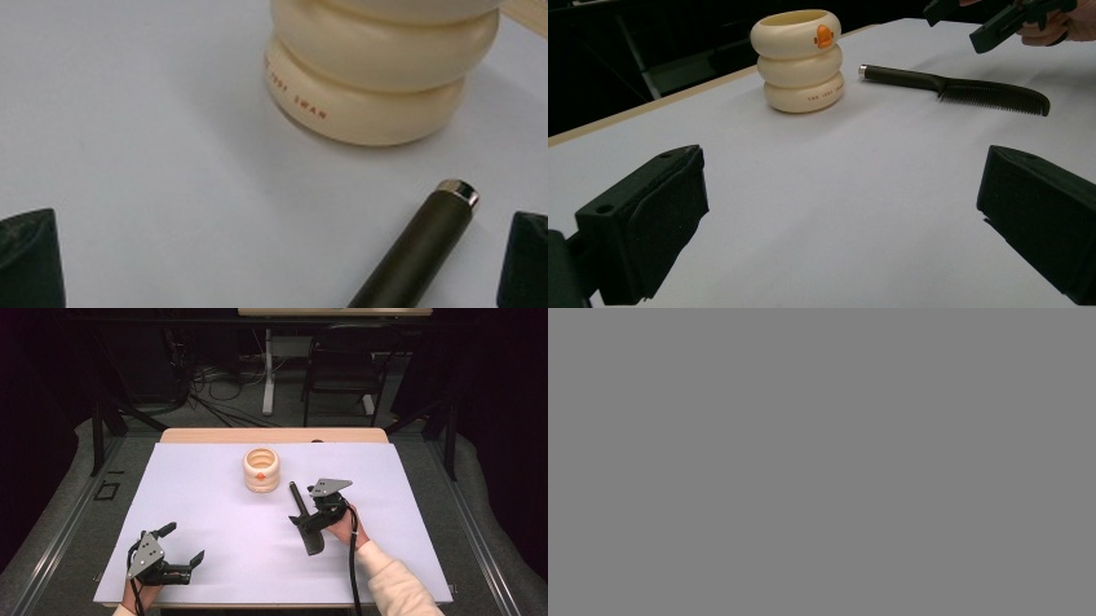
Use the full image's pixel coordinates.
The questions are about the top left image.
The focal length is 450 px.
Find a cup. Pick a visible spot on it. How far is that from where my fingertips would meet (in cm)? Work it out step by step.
Where the fingertips would meet: at (276, 221), depth ≈ 11.2 cm
Cup: at (392, 42), depth ≈ 17.3 cm
Ahead = object depth − fingertip depth = 17.3 − 11.2 = 6.1 cm
Right of the fingertips ≈ 5.0 cm
Down from the fingertips ≈ -6.6 cm
Total distance = √(ahead² + right² + down²) = √(6.1² + 5.0² + (-6.6)²) = 10.3 cm
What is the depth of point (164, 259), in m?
0.178
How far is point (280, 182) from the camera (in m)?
0.206
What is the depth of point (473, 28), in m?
0.177
